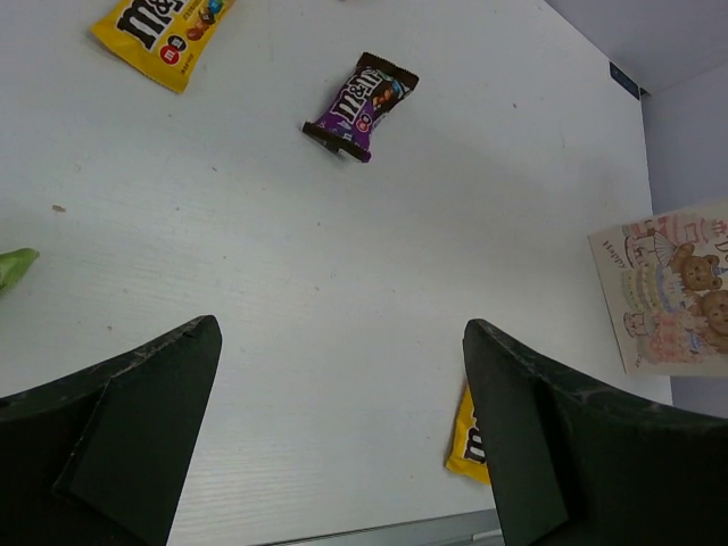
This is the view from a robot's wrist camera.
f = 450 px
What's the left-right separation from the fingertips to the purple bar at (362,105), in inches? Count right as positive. 0.4
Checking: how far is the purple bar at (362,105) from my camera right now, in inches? 15.4
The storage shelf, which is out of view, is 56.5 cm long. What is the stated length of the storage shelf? The storage shelf is stated to be 56.5 cm long.
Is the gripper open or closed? The gripper is open, with a wide gap between its two fingers.
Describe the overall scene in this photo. Two dark gripper fingers reach over a white surface with a few small specks on it. Candy packets in yellow and purple wrappers lie spread out, with part of something green at the left edge. A card decorated with teddy bears sticks in from the right.
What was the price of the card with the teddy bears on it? The photo doesn't show what the card cost, so I can't tell.
